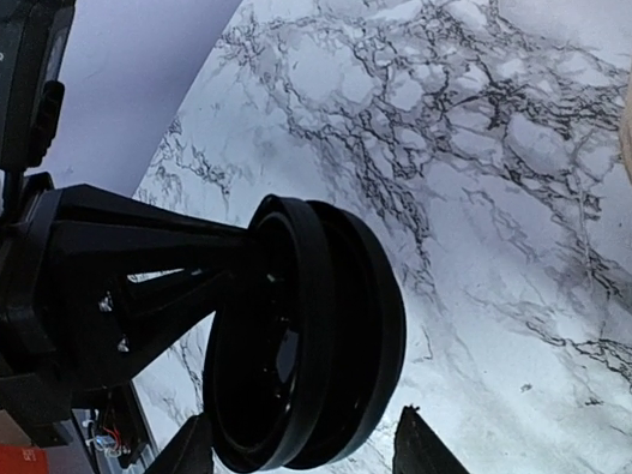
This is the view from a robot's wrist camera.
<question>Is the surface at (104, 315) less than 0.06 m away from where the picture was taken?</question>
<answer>No</answer>
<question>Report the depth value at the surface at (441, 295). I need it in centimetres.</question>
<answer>20.0</answer>
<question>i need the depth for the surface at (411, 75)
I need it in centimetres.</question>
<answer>24.2</answer>
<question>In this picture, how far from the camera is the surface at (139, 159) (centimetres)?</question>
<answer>51.1</answer>
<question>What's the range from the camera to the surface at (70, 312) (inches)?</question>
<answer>4.5</answer>
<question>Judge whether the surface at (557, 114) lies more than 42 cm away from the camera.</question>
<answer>No</answer>
